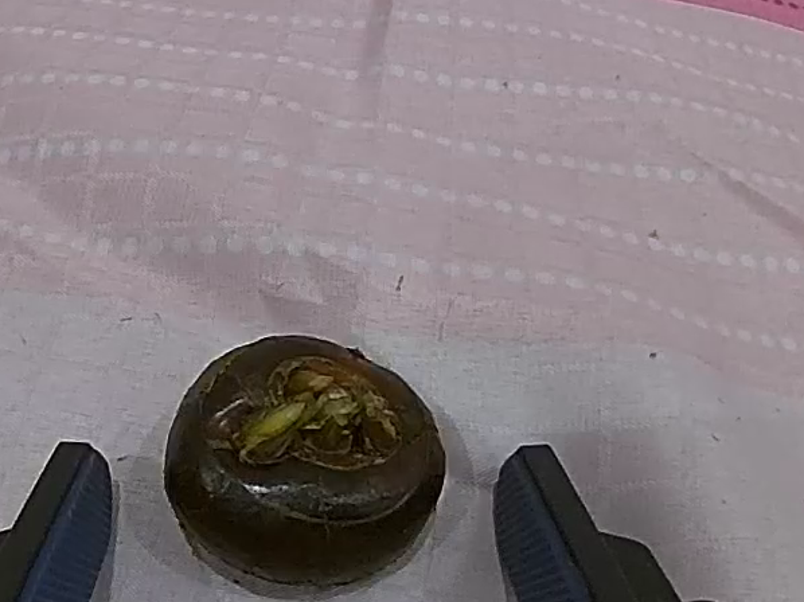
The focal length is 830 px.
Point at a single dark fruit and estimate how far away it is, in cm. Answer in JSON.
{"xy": [304, 465], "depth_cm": 10.4}
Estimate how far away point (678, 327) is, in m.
0.138
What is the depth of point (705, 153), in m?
0.167
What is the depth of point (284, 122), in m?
0.171
